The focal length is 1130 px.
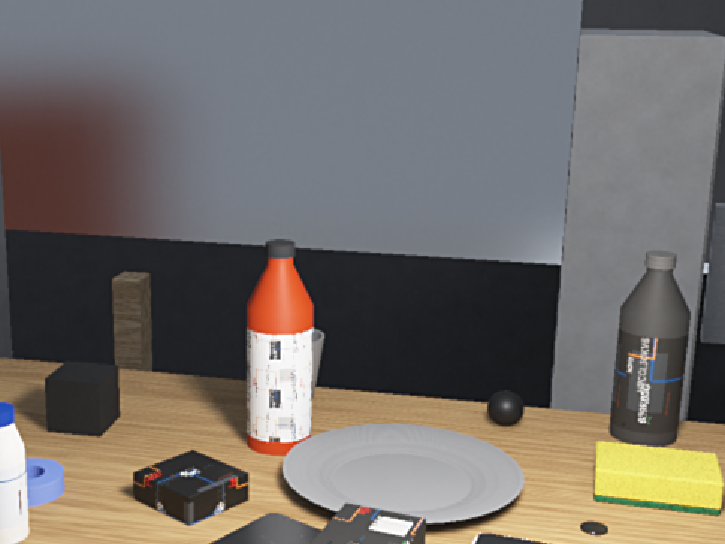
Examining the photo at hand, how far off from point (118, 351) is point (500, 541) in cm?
209.2

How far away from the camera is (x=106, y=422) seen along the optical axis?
3.909 feet

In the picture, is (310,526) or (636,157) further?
(636,157)

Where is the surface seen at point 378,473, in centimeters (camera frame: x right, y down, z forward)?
(1.6, 19.7, 110.4)

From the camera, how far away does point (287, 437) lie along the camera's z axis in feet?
3.745

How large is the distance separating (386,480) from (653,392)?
0.305 meters

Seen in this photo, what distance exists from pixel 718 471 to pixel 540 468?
0.550 ft

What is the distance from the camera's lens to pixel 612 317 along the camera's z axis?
8.326ft

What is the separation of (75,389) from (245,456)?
19.6 cm

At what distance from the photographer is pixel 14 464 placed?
3.042ft

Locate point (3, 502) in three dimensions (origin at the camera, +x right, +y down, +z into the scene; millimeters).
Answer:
(-303, 195, 928)

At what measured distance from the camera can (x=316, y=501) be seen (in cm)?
100.7

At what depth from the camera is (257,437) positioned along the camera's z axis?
3.761 feet

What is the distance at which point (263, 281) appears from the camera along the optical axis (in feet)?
3.680

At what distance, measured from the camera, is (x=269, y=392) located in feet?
3.703
